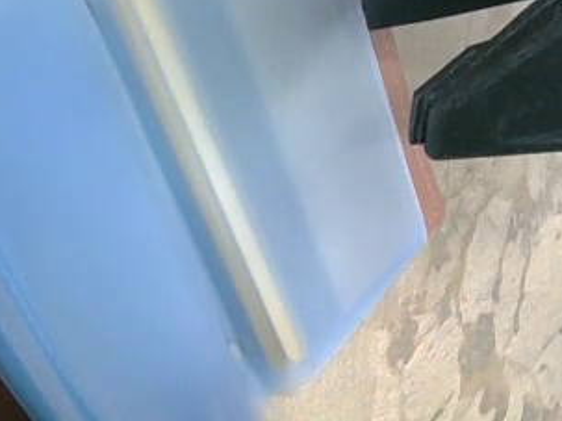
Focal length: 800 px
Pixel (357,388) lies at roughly 205 millimetres from the camera.
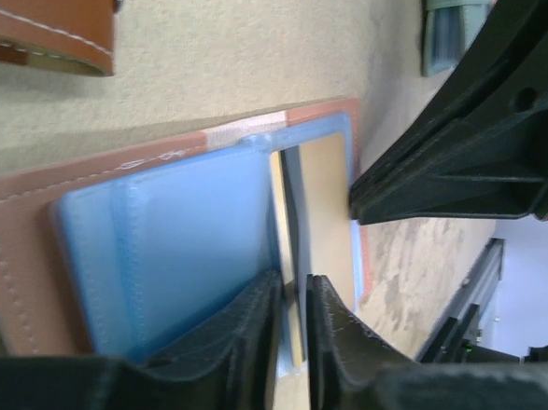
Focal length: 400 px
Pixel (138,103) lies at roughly 108 millimetres from the camera.
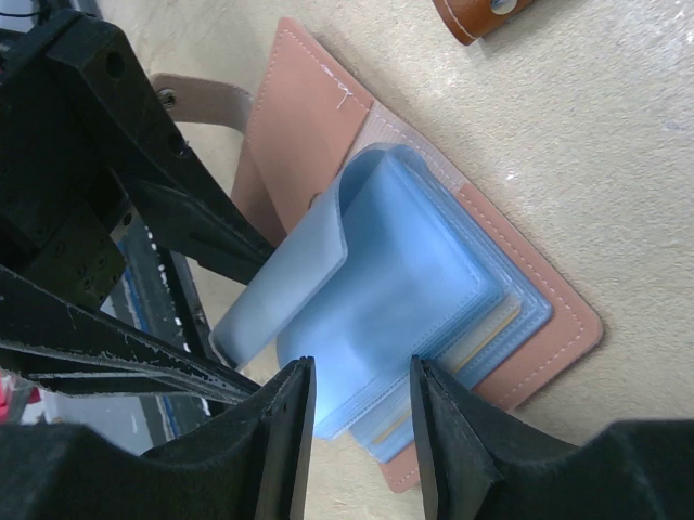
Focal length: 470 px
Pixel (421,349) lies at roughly 146 millimetres from the camera.
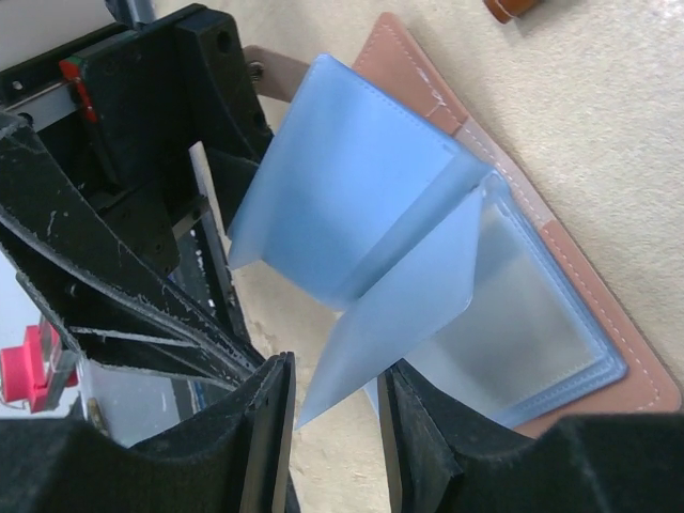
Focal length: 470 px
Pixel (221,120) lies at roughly 179 millimetres from the camera.
